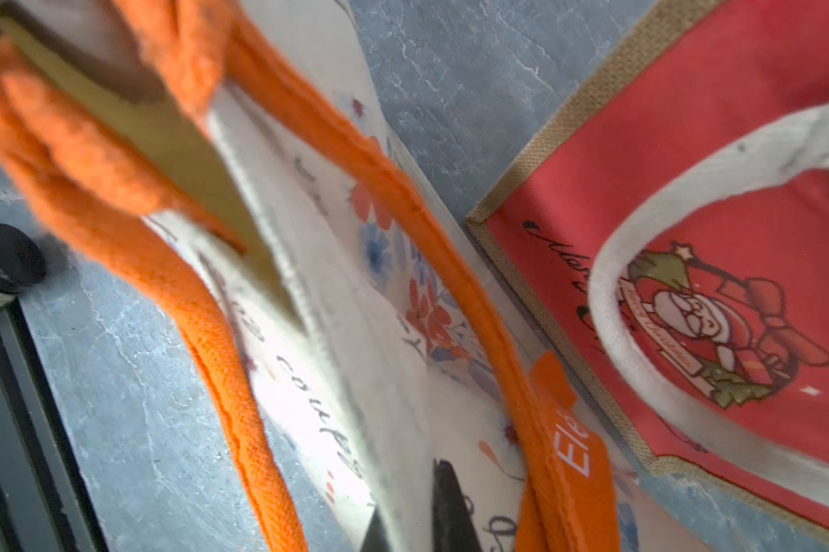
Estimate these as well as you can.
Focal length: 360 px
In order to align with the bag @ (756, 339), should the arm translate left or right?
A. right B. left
A.
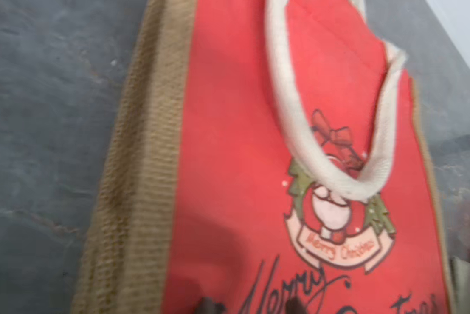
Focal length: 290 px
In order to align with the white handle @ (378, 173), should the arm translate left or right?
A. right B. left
A.
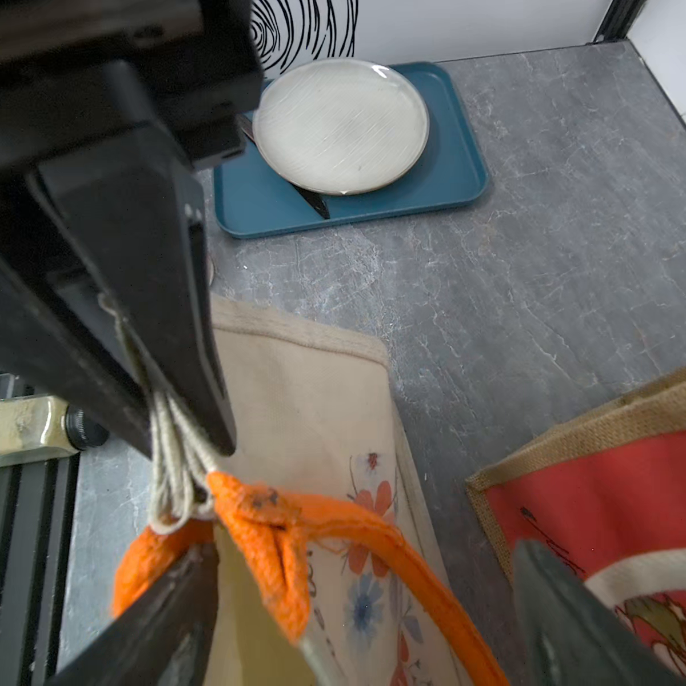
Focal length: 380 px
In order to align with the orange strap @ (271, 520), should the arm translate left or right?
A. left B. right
A.
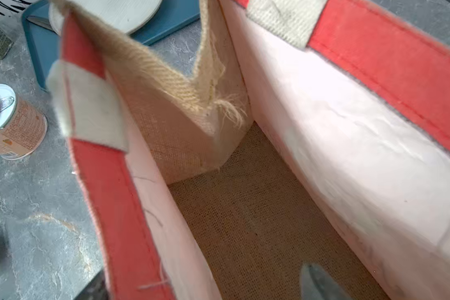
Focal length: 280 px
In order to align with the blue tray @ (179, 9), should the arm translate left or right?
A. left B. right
A.
